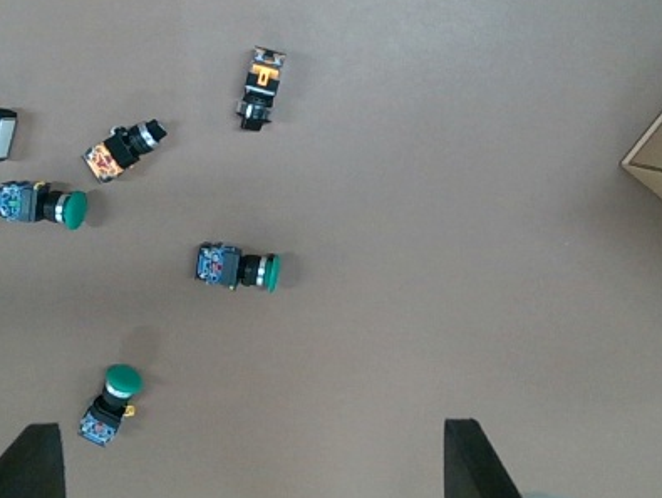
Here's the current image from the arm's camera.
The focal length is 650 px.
| 3D distance between pixel 178,113 and pixel 131,12 | 4 in. |
| pixel 565,450 camera distance | 28 in. |
| pixel 178,113 range from camera | 24 in. |
| spatial distance pixel 146,141 to pixel 565,450 | 21 in. |
| pixel 146,141 depth (from camera) | 23 in. |
